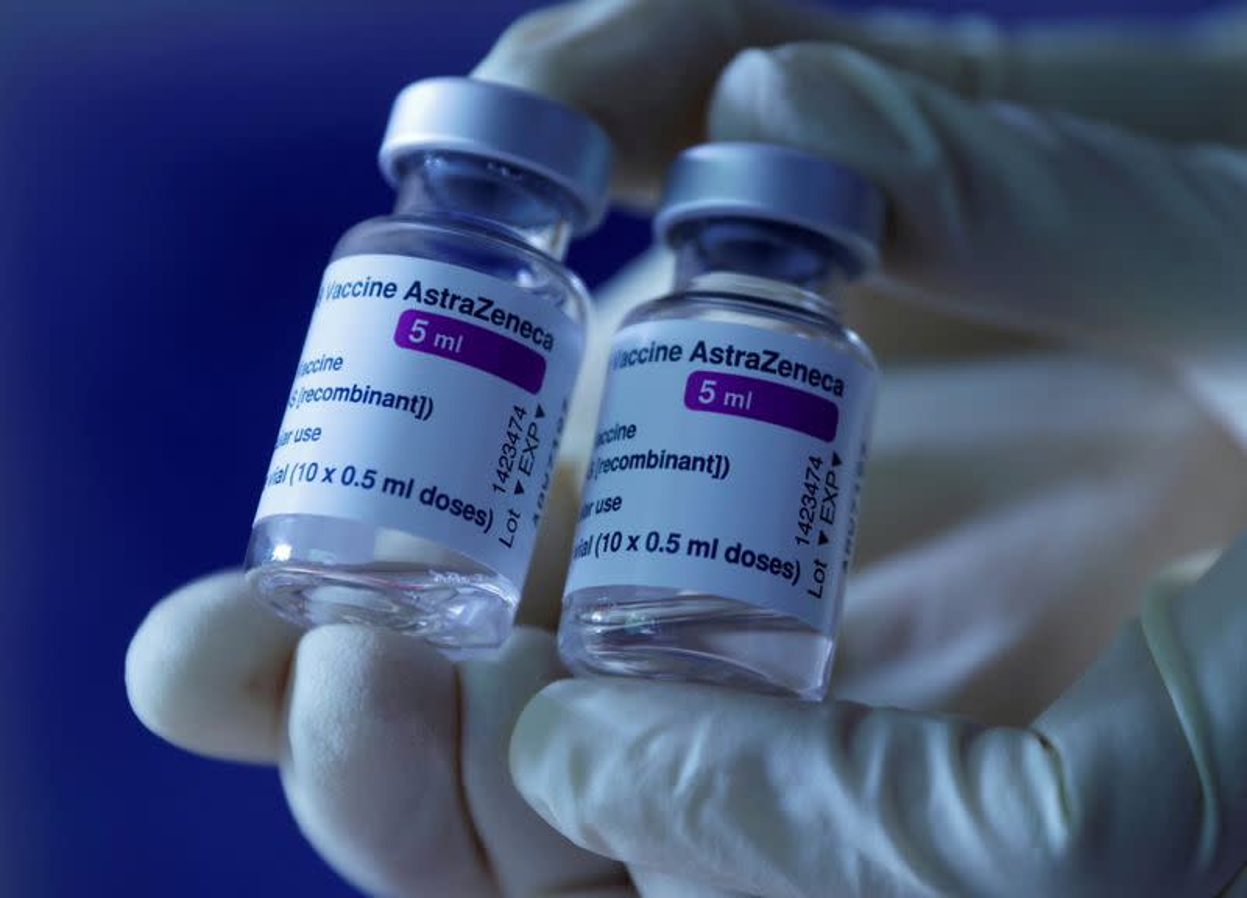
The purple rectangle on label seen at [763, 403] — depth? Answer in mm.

Maybe 179 millimeters.

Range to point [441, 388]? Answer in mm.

The camera is 179 millimeters from point [441, 388].

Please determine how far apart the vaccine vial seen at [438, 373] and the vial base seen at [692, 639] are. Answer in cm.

3 centimeters or so.

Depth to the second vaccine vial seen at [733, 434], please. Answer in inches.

Roughly 7 inches.

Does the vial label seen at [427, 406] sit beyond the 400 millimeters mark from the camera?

no

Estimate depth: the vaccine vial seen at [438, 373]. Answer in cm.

About 18 centimeters.

